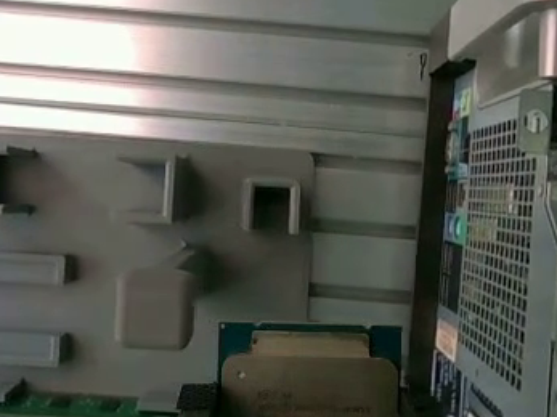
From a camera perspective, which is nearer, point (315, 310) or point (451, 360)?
point (451, 360)

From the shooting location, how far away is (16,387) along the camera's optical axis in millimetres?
381

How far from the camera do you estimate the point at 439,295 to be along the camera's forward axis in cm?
37.9

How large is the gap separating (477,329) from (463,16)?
0.15 meters

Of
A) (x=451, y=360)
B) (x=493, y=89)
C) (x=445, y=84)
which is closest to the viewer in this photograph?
(x=493, y=89)

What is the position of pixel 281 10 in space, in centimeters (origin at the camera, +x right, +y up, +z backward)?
(0.2, 12.4, -39.2)

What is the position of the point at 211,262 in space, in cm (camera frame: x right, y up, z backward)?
(-4.1, -3.2, -38.9)

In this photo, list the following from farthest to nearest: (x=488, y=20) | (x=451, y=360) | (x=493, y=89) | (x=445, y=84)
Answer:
(x=445, y=84)
(x=451, y=360)
(x=493, y=89)
(x=488, y=20)

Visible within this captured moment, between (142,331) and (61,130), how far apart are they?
0.628ft

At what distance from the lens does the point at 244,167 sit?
38.8 centimetres

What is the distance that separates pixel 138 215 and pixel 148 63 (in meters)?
0.10

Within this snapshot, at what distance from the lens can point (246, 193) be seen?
349 millimetres

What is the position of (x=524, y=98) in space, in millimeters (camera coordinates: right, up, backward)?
(93, 42, -239)

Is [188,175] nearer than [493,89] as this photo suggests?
No

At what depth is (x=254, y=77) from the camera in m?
0.39

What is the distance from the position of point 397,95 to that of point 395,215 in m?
0.07

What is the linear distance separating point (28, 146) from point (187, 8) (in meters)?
0.13

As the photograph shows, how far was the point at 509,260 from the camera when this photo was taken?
0.28 m

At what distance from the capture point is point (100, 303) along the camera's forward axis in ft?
1.27

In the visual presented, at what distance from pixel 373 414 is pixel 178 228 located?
249mm

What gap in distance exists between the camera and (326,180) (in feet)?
1.30

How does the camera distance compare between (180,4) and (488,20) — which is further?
(180,4)

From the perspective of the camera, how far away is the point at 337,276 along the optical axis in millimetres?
397
